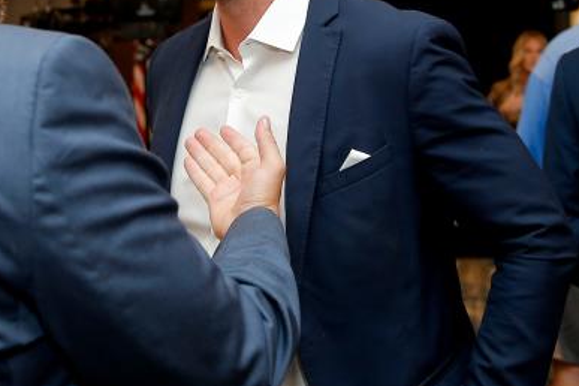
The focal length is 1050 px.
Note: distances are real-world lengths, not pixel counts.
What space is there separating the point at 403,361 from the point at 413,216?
205 mm

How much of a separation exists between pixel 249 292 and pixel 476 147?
58 cm

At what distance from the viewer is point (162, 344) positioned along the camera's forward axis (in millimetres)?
878

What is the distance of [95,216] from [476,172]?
76 cm

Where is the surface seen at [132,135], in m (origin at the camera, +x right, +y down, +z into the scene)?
(-0.14, -0.05, 0.90)

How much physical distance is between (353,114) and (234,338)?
2.02ft

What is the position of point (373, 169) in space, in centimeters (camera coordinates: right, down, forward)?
(11, -3, 147)

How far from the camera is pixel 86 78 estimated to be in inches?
34.1

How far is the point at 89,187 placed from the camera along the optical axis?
843 mm

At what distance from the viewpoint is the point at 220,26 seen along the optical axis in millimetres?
1678

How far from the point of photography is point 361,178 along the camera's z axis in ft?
4.81

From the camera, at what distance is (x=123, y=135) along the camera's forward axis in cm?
89

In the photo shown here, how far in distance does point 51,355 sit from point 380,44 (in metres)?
0.75

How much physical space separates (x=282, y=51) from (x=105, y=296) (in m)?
0.81

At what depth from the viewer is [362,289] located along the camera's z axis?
147 centimetres

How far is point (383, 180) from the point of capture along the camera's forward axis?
4.84 feet

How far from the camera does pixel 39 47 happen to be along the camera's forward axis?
846mm

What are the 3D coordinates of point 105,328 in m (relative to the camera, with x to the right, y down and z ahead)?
(-0.15, 0.11, 0.86)
